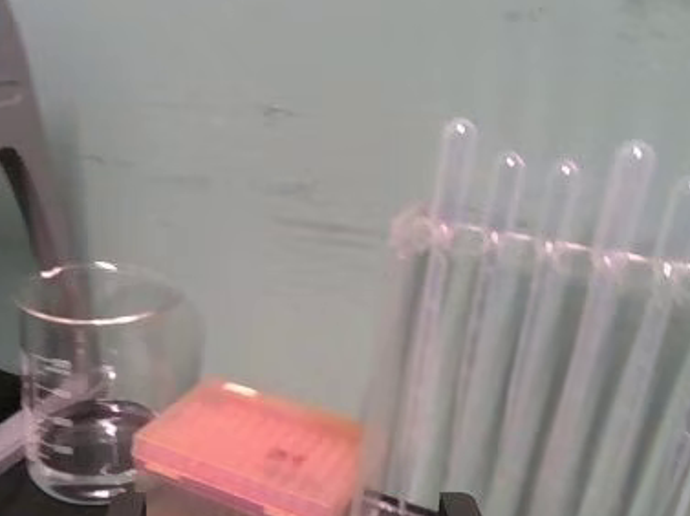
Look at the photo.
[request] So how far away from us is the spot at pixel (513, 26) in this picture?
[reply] 0.35 meters
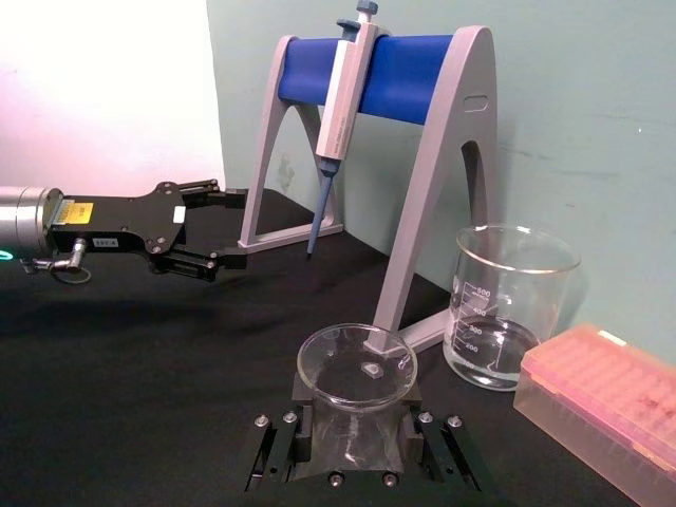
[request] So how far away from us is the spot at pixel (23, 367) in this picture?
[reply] 0.36 meters
